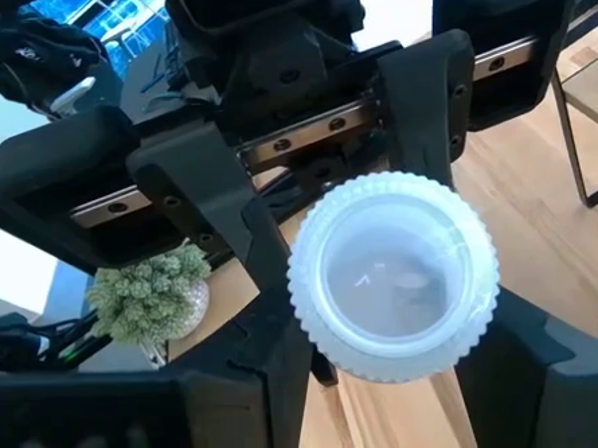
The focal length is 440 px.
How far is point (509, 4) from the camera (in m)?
0.13
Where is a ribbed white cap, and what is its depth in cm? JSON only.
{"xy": [394, 260], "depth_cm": 7.8}
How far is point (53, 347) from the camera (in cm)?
69.2
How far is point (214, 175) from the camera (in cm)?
13.6
